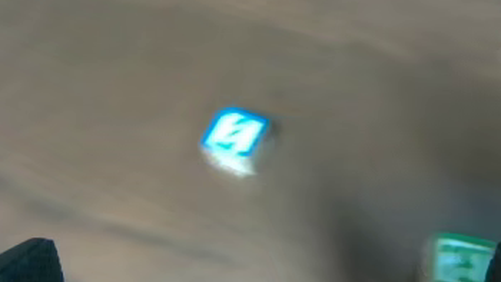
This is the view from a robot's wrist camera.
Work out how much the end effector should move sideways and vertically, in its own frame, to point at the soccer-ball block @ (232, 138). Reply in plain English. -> Go 2.4 cm left and 8.0 cm down.
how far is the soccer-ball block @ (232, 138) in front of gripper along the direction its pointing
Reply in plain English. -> Approx. 18.7 cm.
